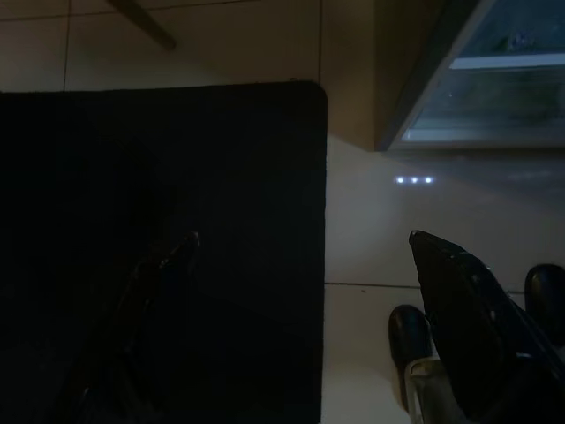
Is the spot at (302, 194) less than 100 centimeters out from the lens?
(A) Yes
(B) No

(A)

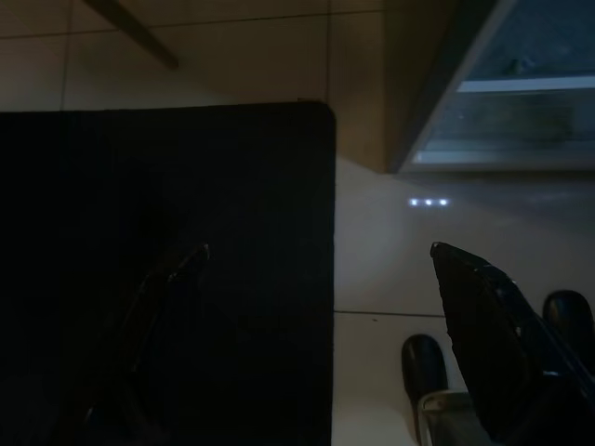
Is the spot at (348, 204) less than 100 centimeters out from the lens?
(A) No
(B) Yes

(B)

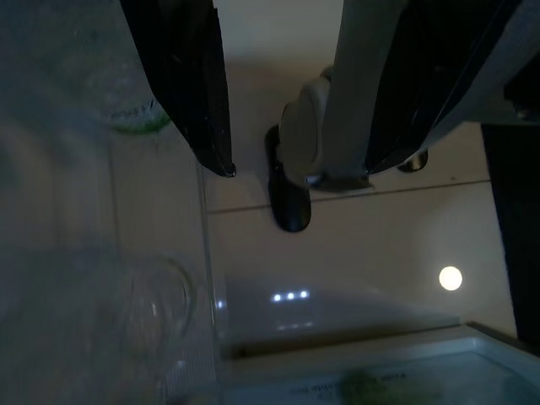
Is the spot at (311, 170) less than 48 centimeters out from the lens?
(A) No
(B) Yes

(B)

